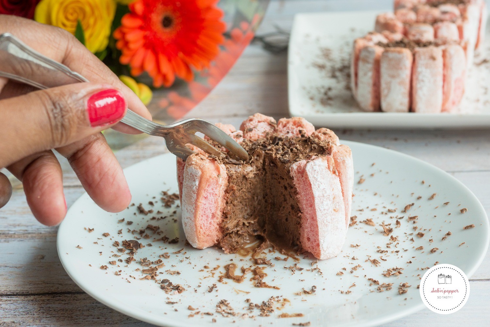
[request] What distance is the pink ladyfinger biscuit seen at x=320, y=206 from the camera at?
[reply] approx. 351 mm
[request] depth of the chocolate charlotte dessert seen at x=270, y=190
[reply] approx. 379 mm
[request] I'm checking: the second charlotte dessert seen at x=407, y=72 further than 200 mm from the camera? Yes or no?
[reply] yes
